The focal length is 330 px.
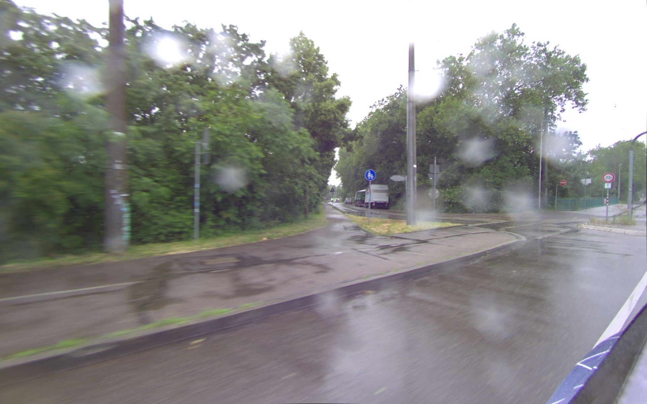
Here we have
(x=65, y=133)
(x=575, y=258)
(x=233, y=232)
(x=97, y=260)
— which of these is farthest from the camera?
(x=233, y=232)

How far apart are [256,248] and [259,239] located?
189cm

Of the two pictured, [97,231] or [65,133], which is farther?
[97,231]

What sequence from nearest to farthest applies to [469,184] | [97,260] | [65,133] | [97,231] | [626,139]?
[97,260] < [65,133] < [97,231] < [469,184] < [626,139]

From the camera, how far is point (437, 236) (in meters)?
11.6

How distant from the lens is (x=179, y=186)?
10730 millimetres

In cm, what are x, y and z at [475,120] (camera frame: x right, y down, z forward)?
(1707, -820, 3647)

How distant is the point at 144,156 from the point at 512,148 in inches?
1370

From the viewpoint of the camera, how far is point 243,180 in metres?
12.2

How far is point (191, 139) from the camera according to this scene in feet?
33.9

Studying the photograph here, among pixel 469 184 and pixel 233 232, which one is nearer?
pixel 233 232

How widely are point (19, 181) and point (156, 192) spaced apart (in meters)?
3.12

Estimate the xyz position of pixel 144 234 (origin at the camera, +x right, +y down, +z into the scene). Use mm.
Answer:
(-4860, 969, 9299)

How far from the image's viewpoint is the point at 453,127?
33.4 meters

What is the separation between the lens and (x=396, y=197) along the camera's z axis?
47750 mm

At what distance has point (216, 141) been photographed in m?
10.4

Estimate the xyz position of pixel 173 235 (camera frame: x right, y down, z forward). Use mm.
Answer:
(-4444, 1111, 10215)

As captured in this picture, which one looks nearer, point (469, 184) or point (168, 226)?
point (168, 226)

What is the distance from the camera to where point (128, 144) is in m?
9.27

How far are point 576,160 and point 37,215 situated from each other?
168 ft

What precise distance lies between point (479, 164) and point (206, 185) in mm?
31649

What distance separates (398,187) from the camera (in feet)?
143

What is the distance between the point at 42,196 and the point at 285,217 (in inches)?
463
